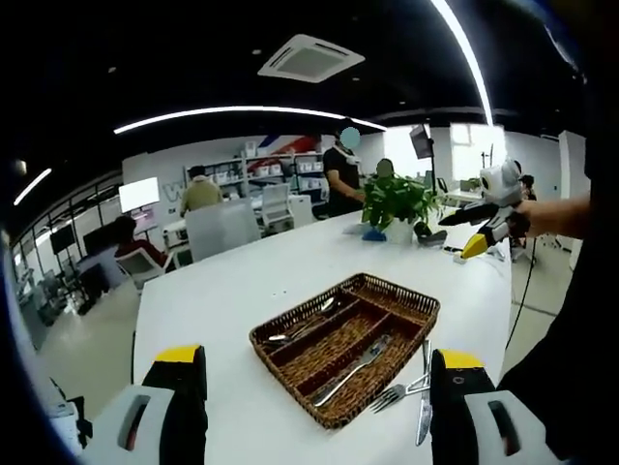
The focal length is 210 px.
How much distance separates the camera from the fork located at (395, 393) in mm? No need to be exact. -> about 258 mm
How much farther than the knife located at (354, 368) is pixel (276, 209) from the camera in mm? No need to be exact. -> about 2591 mm
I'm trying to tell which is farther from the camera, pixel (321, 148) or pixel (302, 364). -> pixel (321, 148)
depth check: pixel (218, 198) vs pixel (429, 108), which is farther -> pixel (429, 108)
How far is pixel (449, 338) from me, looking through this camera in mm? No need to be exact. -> about 351 mm
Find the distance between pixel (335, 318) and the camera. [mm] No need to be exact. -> about 427 mm
